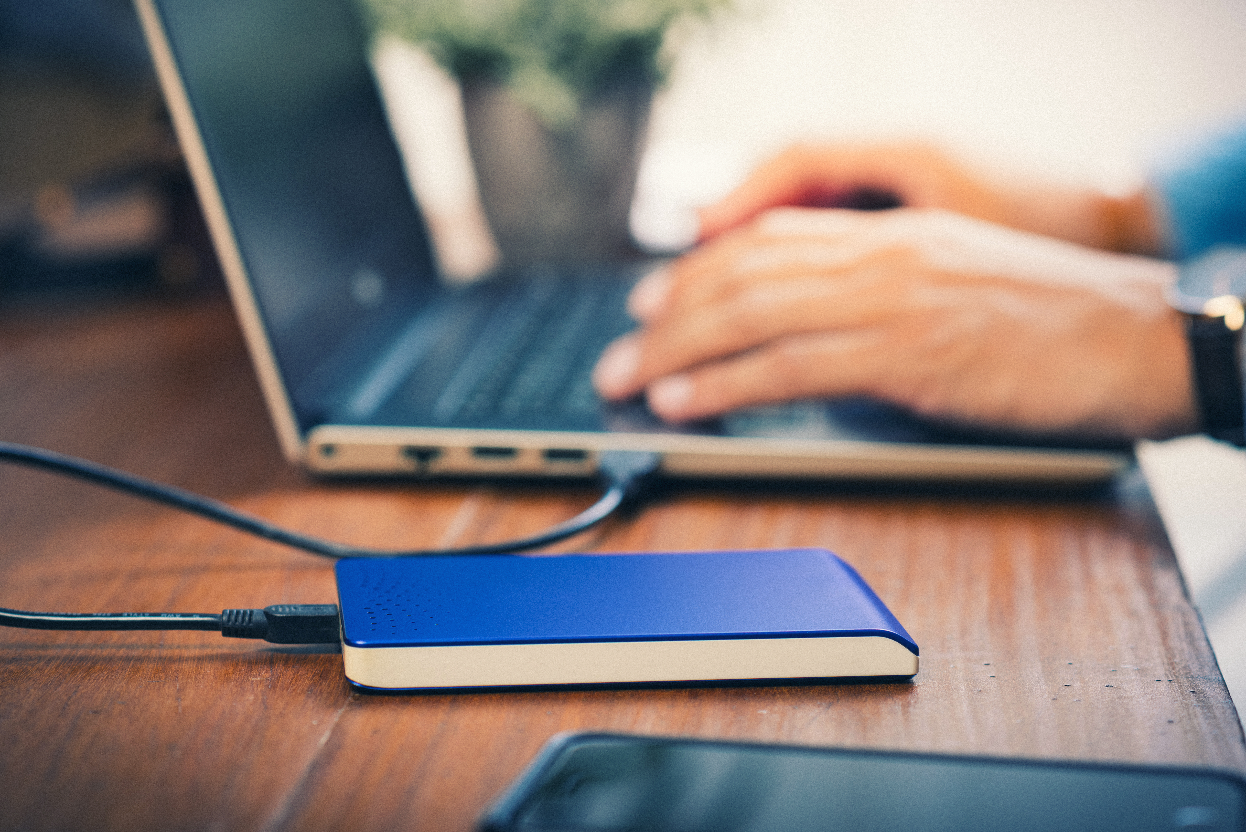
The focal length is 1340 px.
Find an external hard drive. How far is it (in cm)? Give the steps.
Position in the image: (616, 619)
Edges: (342, 619), (895, 619)
Apparent size = 895 - 342 = 553 px
True size ~ 12.0 cm
Distance = focal length * true size / apparent size = 1340 * 12.0 / 553 = 29.1 cm
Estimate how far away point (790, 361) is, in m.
0.39
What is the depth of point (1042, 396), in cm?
37.3
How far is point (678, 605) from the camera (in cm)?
29.5
